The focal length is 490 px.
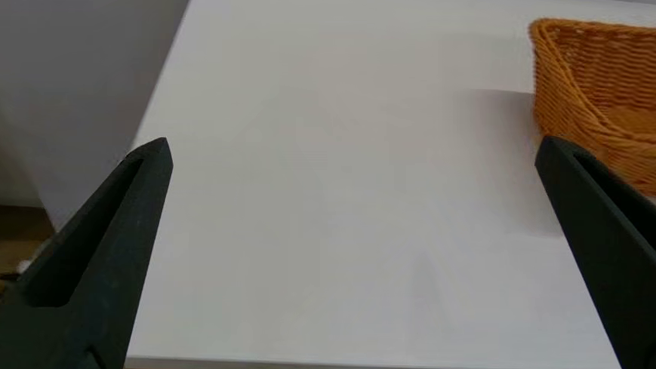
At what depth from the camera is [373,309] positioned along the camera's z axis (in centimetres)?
33.6

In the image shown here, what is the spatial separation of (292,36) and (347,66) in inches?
3.18

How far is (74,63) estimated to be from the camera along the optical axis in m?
0.80

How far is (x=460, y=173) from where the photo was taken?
0.44 meters

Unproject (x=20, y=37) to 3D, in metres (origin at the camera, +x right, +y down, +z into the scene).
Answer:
(-0.491, -0.235, 0.762)

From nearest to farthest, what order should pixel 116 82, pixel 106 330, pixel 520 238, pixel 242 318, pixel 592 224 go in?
pixel 106 330, pixel 592 224, pixel 242 318, pixel 520 238, pixel 116 82

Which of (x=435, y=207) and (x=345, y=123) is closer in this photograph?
(x=435, y=207)

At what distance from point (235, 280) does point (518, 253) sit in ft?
0.72

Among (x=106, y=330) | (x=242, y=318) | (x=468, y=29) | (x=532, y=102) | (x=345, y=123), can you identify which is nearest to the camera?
(x=106, y=330)

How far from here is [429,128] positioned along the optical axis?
0.48 meters

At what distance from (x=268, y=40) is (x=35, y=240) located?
87.5 cm

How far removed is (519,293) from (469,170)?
0.410ft

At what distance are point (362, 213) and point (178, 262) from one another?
0.477 feet

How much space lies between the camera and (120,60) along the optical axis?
0.80m

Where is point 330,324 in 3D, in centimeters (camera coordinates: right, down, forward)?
(0.1, 9.2, 32.4)

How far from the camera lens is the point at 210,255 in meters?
0.35

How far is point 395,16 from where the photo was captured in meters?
0.62

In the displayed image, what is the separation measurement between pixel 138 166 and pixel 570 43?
497mm

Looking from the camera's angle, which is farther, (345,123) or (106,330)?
(345,123)

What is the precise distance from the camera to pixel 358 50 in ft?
1.83

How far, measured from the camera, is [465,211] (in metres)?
0.41

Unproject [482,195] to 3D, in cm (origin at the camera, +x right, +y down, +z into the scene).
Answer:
(13.4, 1.0, 42.4)

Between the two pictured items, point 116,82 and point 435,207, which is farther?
point 116,82
